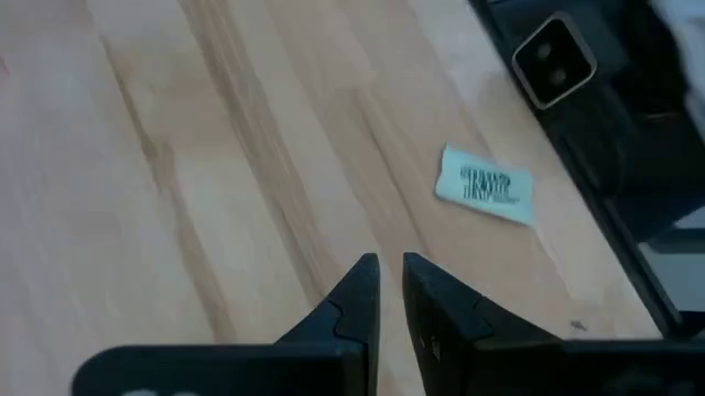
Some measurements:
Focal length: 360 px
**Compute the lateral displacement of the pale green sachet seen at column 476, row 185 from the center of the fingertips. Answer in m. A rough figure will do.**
0.06 to the right

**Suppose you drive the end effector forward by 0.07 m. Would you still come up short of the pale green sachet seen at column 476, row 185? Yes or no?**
Yes.

